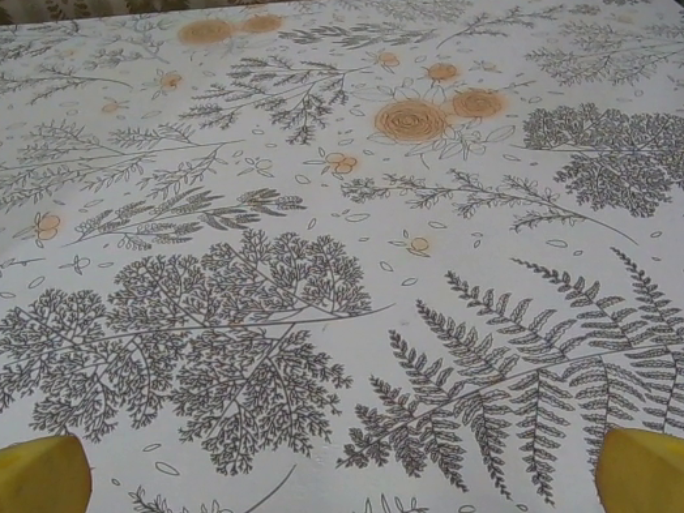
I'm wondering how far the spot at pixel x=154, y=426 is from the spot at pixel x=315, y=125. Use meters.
Approximately 0.180 meters.
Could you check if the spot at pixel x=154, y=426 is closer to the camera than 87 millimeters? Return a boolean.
False
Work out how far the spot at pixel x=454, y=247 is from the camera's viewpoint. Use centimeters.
Approximately 22.2 centimeters.
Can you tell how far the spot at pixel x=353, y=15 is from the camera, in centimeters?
Approximately 37.6 centimeters.
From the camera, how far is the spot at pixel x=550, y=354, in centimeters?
Approximately 18.5 centimeters.
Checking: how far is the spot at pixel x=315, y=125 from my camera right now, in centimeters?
Approximately 28.6 centimeters.
